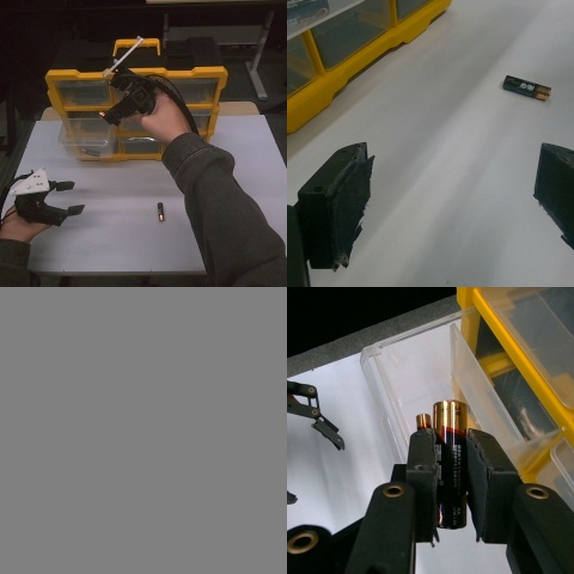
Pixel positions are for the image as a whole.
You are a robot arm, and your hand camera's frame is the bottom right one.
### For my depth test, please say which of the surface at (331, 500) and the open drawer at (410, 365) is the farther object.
The surface at (331, 500).

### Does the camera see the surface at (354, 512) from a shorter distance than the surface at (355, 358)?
Yes.

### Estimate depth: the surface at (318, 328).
110.5 cm.

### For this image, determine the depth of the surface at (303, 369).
119.3 cm.

